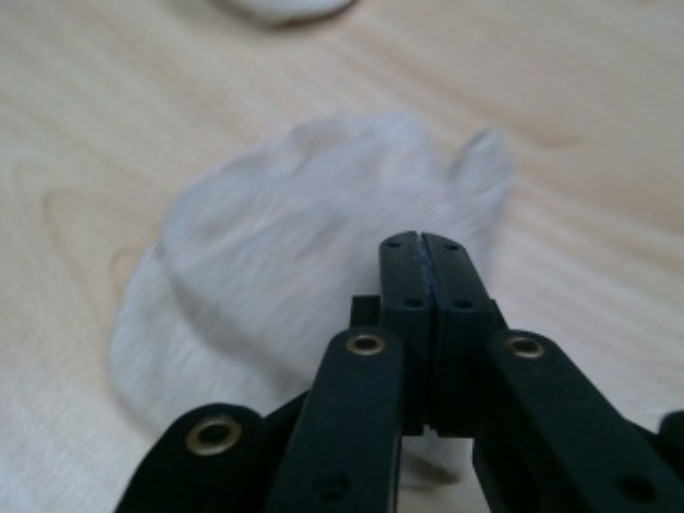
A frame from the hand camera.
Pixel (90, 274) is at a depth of 4.9 inches.
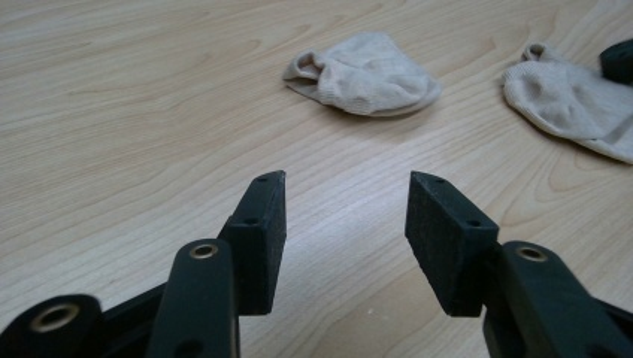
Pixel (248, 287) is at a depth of 3.1 inches.
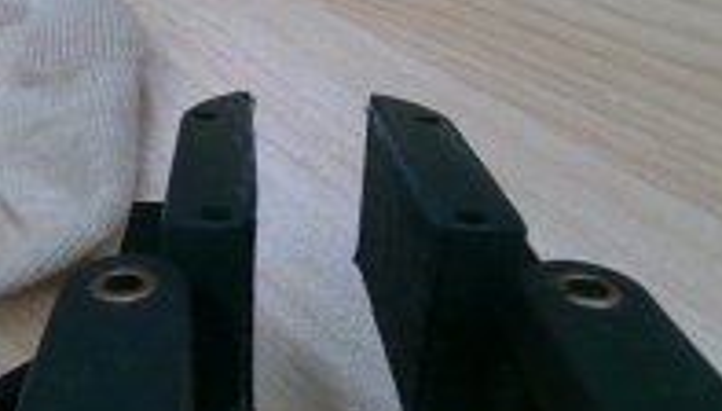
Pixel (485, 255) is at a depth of 3.0 inches.
